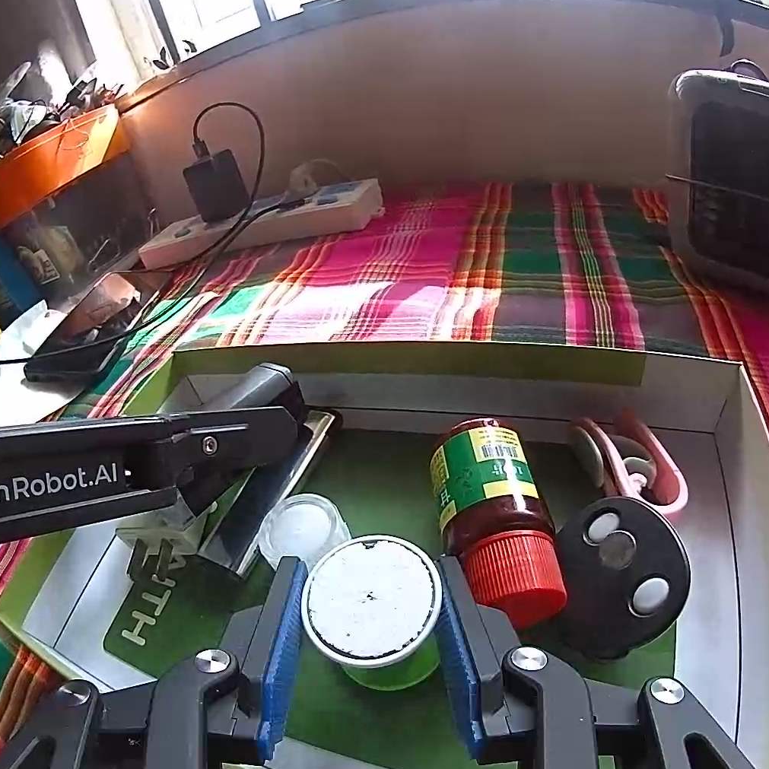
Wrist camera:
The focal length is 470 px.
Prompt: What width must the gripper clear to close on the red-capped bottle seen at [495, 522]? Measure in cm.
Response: Just about 3.0 centimeters.

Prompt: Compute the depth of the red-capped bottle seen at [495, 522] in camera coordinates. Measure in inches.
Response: Looks like 4.5 inches.

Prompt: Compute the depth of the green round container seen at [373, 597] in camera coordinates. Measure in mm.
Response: Depth: 107 millimeters.

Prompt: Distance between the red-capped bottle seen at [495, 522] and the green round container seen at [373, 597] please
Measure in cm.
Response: It's about 3.6 centimeters.

